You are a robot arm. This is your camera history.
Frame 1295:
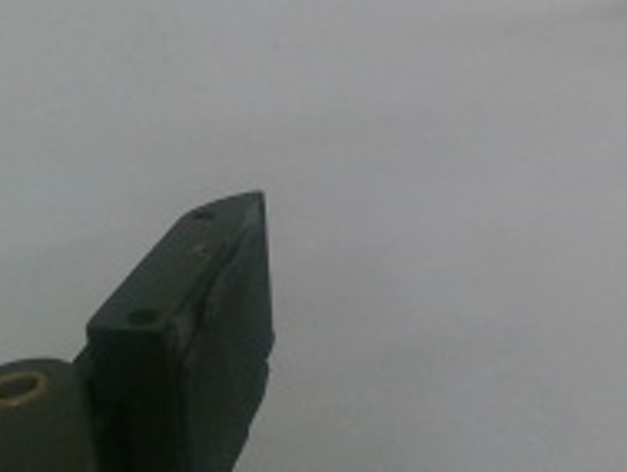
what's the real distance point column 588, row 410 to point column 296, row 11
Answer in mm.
133 millimetres.

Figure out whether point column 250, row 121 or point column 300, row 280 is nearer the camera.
Point column 300, row 280.

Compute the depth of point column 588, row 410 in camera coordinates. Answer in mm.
144 millimetres.

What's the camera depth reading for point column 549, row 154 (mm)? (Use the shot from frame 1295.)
183 millimetres.

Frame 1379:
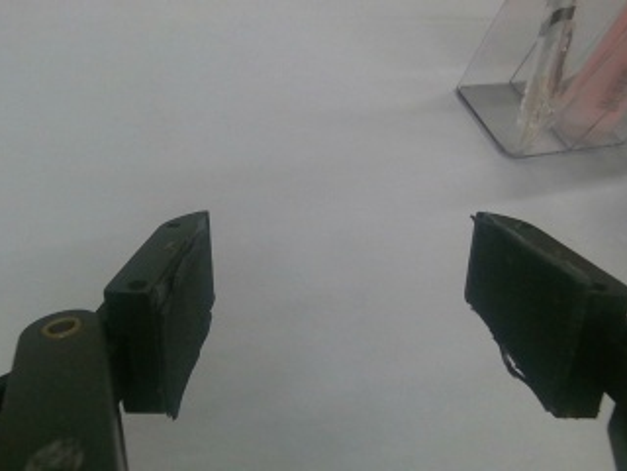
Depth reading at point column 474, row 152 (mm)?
223 millimetres.

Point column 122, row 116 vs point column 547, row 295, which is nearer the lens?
Point column 547, row 295.

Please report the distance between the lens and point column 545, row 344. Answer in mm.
78 millimetres.

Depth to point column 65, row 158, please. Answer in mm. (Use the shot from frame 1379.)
167 millimetres.

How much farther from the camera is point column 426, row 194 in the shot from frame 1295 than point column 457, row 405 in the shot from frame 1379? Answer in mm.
30 millimetres.

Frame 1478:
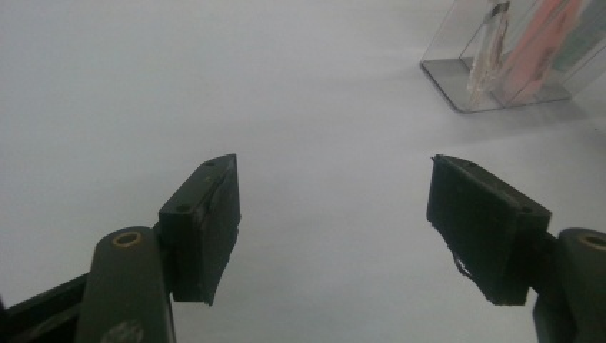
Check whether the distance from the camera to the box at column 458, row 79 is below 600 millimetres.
Yes.

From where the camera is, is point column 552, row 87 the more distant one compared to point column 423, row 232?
Yes.

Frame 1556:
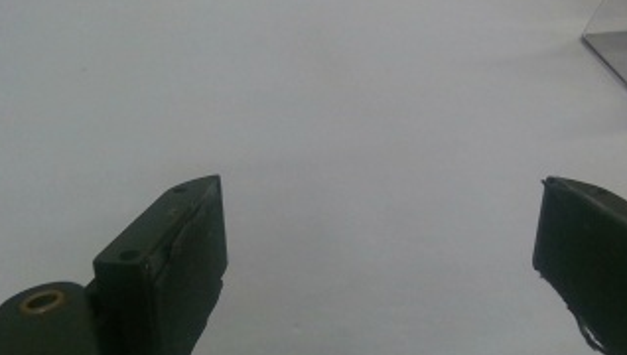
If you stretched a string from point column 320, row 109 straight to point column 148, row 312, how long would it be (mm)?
160 millimetres.

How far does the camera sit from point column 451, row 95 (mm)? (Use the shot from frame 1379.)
248 millimetres.

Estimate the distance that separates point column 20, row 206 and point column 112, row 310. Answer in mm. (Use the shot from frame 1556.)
132 millimetres.

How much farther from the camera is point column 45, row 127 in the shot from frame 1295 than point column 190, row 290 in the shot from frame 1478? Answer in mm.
108 millimetres.

